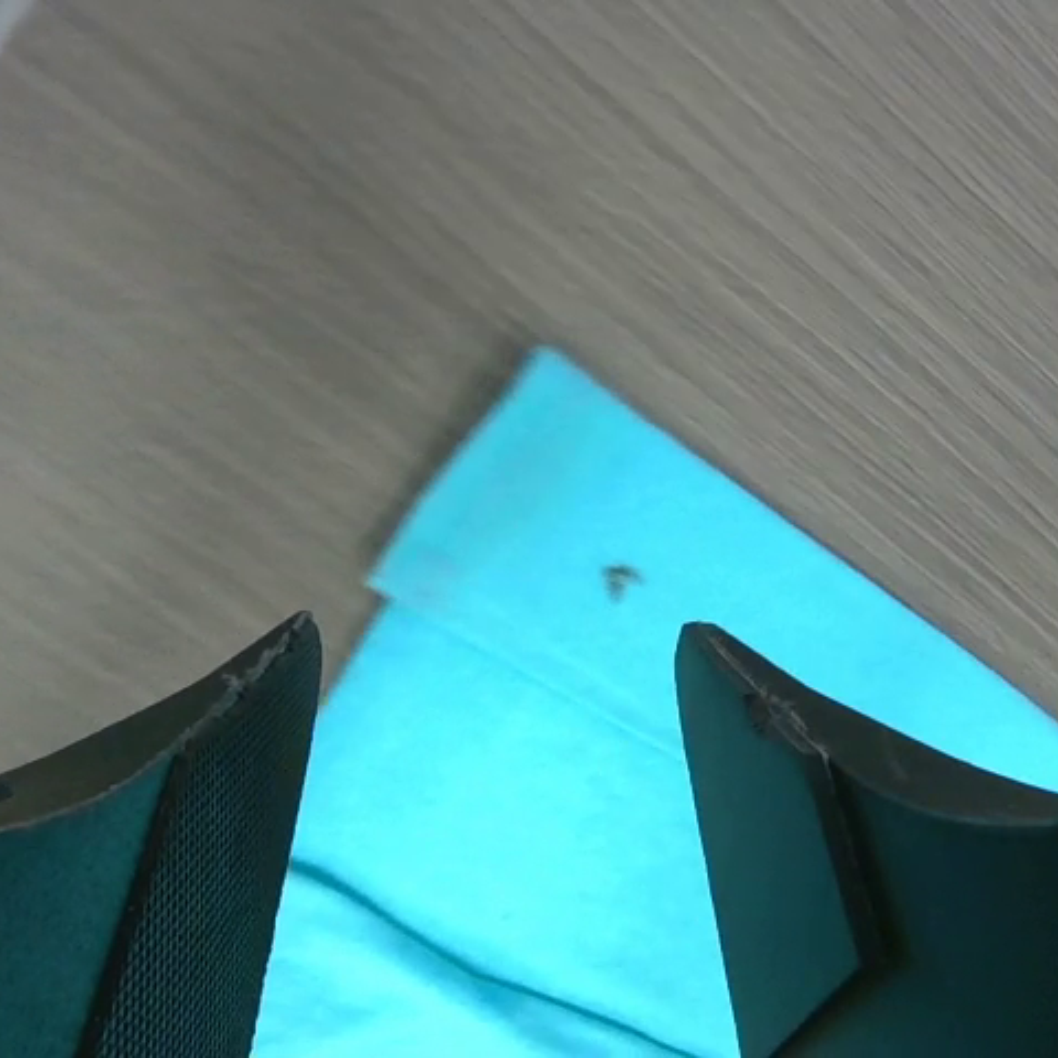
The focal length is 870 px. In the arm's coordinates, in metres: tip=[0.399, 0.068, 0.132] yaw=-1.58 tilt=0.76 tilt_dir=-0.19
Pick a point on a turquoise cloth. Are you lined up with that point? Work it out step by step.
Turquoise cloth: pixel (501, 891)
Going straight down, the gripper lands at: (444, 545)
Gap right in the picture ≈ 0.018 m
Gap up in the picture ≈ -0.117 m
Picture right, in the arm's axes = (cos(yaw), sin(yaw)) = (cos(-1.58), sin(-1.58)) = (-0.009, -1.000)
Picture up, in the arm's axes = (-sin(yaw), cos(yaw)) = (1.000, -0.009)
Move = gap right × picture right + gap up × picture up = 0.018 × (-0.009, -1.000) + (-0.117) × (1.000, -0.009) = (-0.117, -0.017) m
Target = tip + move = (0.399, 0.068) + (-0.117, -0.017) = (0.282, 0.051) m
Distance to move = √((-0.117)² + (-0.017)²) = 0.118 m
Lined up (within 0.02 m)? 0.118 ≥ 0.02, so no
